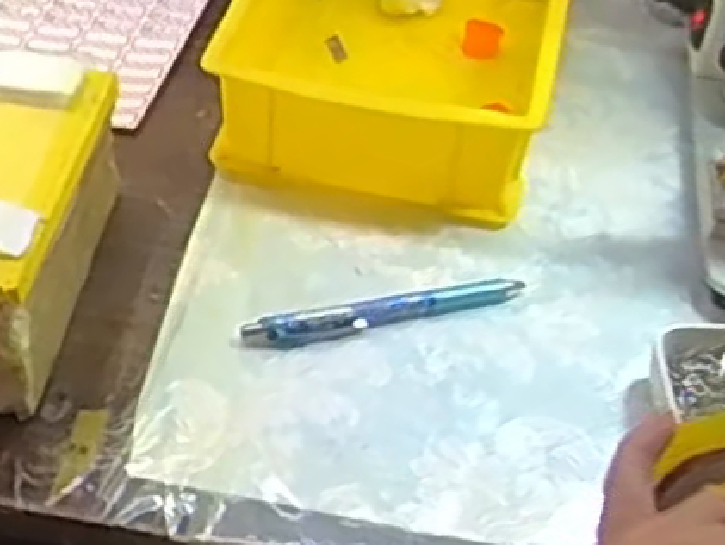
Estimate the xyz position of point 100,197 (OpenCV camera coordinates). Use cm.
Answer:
(-13.6, -3.9, 59.8)

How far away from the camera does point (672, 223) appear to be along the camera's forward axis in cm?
62.9

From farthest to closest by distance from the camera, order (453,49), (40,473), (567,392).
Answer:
(453,49) → (567,392) → (40,473)

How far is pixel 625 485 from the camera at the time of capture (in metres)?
0.375

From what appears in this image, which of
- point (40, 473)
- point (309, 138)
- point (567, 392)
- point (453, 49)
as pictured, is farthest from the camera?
point (453, 49)

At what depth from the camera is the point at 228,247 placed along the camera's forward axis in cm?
60.3

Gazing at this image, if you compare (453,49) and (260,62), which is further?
(453,49)

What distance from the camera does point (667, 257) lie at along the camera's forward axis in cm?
60.8

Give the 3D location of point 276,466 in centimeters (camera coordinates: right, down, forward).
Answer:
(-3.8, 8.7, 51.5)

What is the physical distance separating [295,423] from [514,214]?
176mm

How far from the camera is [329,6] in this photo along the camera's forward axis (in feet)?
2.432

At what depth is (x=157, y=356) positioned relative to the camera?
553 mm

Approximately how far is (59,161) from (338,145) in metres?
0.154

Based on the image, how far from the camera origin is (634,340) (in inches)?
22.47

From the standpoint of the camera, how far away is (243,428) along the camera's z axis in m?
0.528

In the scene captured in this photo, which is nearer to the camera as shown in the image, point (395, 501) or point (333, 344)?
point (395, 501)

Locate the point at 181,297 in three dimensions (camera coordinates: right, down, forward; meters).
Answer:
(-0.091, 0.012, 0.580)

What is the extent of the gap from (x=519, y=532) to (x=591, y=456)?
0.053 meters

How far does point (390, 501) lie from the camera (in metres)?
0.503

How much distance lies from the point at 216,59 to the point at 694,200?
0.257m

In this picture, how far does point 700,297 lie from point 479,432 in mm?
139

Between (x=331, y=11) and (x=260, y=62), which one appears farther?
(x=331, y=11)

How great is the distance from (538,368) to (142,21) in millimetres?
342
